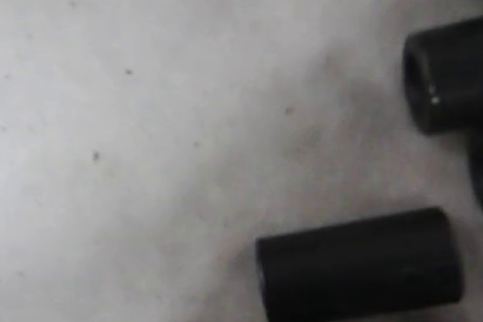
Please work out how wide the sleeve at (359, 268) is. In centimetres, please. 1.6 cm
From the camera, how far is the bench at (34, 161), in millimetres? 111 mm
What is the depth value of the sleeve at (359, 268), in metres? 0.095 m
